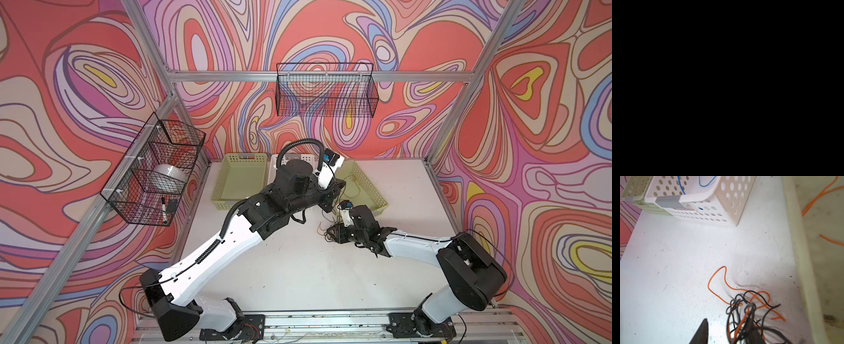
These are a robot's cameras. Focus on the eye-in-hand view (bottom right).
distance, fingertips to the grey strip located at [669, 201] (millimetres):
184
